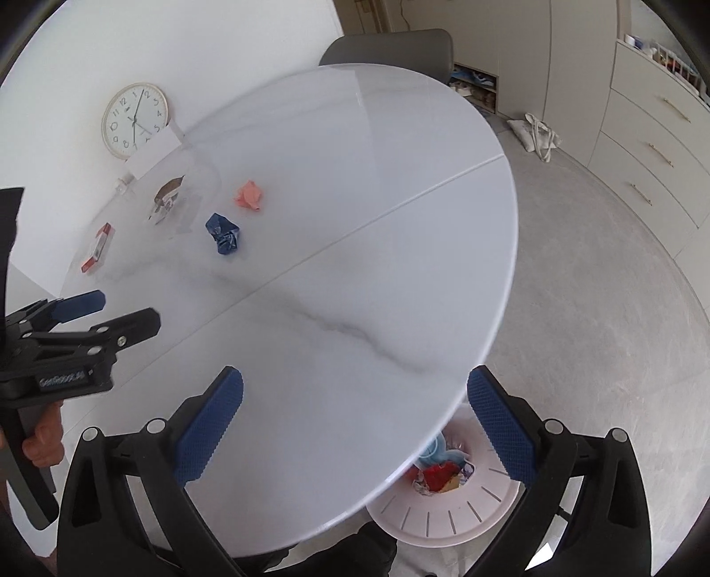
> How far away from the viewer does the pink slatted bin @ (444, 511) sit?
About 365mm
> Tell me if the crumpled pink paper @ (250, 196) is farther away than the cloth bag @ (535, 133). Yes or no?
No
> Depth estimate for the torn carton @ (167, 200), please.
About 397mm
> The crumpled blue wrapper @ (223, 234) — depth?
About 294mm
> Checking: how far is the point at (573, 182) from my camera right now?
About 1093mm
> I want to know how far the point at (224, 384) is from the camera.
About 97mm
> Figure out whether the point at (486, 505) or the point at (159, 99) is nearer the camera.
The point at (486, 505)
